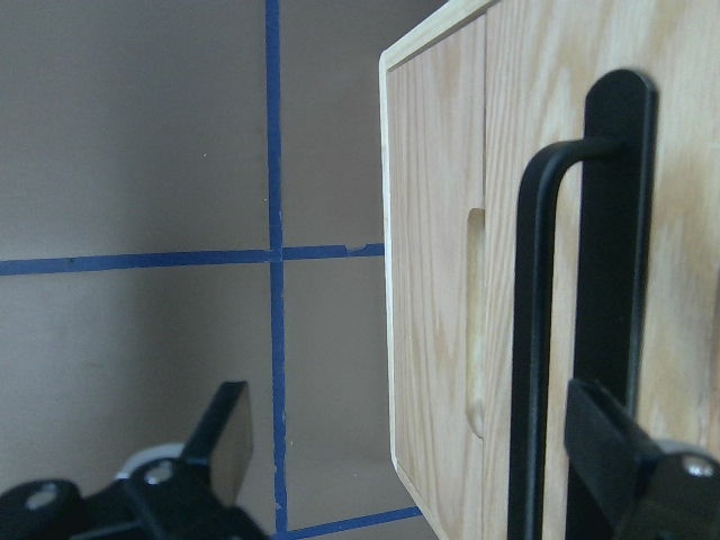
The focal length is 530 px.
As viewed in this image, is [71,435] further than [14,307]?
Yes

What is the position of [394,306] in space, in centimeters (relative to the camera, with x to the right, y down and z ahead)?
(1.9, 2.9, 40.6)

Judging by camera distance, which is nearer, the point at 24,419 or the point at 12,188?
the point at 12,188

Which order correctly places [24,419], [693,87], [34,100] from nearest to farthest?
[693,87] → [34,100] → [24,419]

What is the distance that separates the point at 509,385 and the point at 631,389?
0.248ft

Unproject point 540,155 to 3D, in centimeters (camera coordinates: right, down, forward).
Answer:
(5.4, -3.6, 16.7)

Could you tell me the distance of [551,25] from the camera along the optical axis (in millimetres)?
202

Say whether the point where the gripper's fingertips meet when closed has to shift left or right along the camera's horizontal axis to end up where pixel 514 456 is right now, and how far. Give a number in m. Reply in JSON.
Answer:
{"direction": "right", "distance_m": 0.038}

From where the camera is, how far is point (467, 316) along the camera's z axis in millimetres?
287

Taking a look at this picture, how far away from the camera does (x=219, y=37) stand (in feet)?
1.174

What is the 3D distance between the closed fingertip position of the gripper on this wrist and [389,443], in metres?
0.306

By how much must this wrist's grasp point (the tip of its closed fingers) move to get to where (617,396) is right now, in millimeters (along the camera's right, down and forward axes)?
(73, 5, 19)

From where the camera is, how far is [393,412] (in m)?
0.429

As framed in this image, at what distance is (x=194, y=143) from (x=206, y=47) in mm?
65

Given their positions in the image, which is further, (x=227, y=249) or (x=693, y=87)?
(x=227, y=249)

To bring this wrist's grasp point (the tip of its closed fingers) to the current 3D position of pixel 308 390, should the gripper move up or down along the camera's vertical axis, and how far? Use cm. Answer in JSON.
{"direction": "down", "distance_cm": 5.8}

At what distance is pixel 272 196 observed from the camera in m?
0.384

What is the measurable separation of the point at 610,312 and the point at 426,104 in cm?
18.3

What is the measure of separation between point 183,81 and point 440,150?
0.184 metres

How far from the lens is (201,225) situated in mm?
374

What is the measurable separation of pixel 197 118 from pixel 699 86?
0.304m

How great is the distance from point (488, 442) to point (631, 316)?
0.127 metres

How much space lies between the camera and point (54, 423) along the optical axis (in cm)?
36.7

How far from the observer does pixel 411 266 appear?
362 mm

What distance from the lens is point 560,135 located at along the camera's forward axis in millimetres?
203

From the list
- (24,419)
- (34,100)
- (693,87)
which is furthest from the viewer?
(24,419)

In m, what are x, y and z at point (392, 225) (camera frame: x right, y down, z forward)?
(0.017, -0.032, 0.393)
